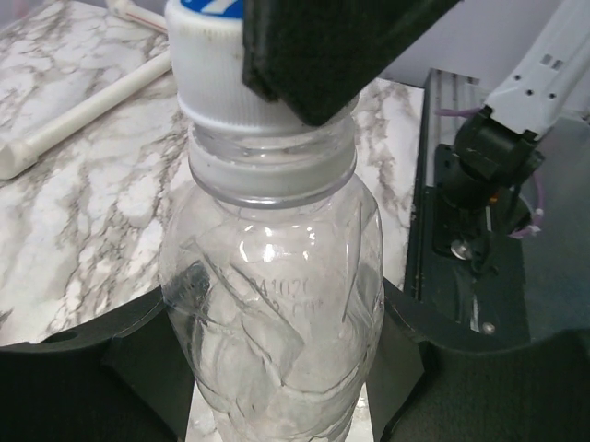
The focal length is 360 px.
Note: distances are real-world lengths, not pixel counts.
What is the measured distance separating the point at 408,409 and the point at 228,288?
0.151 ft

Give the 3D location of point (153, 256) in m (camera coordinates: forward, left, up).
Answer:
(0.400, 0.161, -0.034)

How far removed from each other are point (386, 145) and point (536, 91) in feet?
0.766

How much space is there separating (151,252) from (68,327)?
106mm

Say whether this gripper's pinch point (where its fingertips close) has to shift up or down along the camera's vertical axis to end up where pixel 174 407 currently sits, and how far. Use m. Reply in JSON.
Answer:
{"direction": "down", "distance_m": 0.035}

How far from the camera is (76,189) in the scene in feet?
1.444

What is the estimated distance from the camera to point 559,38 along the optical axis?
30.5cm

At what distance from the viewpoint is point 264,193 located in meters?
0.067

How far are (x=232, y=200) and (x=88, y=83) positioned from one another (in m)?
0.617

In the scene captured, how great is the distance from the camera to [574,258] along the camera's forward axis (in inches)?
18.18

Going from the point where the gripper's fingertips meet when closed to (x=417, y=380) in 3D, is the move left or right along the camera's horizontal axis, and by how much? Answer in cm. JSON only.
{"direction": "right", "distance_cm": 3.0}

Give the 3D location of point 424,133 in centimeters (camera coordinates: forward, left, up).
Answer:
(57.9, -20.3, 14.9)

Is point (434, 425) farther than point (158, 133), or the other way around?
point (158, 133)

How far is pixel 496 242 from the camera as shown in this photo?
1.516 ft

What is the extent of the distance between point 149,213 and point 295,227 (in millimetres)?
400

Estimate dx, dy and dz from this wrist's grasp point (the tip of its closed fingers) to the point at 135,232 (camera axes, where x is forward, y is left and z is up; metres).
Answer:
(0.266, 0.180, 0.011)

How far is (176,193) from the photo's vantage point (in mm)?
453

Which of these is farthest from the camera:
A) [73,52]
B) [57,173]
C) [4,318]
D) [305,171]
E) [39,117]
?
[73,52]

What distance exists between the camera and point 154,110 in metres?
0.536

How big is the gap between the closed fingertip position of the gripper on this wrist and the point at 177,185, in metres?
0.352

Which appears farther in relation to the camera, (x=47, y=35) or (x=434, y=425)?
(x=47, y=35)

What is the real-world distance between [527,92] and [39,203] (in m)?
0.541

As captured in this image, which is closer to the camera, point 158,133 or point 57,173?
point 57,173

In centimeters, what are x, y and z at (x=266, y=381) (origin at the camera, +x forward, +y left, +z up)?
(8.2, 0.7, -3.6)

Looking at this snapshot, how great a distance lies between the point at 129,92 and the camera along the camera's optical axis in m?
0.536

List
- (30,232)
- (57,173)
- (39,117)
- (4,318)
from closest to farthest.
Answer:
(4,318) → (30,232) → (57,173) → (39,117)

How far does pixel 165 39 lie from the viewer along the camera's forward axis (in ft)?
2.121
